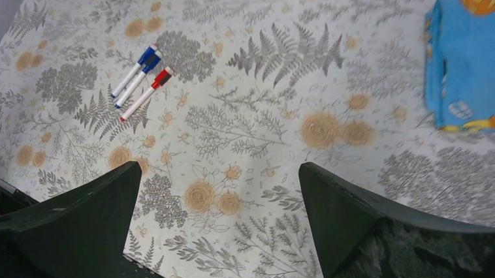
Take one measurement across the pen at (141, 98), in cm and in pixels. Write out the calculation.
Physical size: about 10.9 cm
Edge pixels: (121, 119), (170, 69)
Apparent size = sqrt((170 - 121)^2 + (119 - 69)^2) = 70 px
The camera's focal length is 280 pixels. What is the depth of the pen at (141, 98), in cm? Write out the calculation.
Depth = focal length * physical size / apparent size = 280 * 10.9 / 70 = 43.6 cm
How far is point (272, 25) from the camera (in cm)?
40.4
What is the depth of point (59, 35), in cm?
57.3
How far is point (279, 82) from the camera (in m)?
0.376
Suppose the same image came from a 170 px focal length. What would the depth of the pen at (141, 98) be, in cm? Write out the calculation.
Depth = focal length * physical size / apparent size = 170 * 10.9 / 70 = 26.5 cm
